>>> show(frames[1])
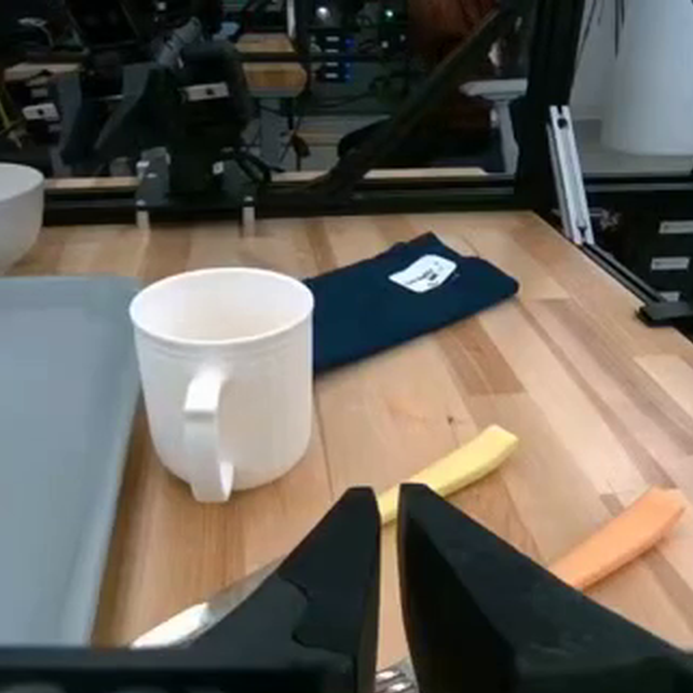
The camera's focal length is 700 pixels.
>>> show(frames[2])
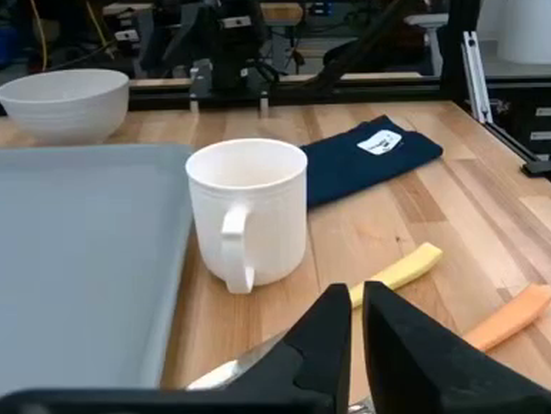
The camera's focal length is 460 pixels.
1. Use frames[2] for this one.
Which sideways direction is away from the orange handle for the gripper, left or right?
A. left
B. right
A
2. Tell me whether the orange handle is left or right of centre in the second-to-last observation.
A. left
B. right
B
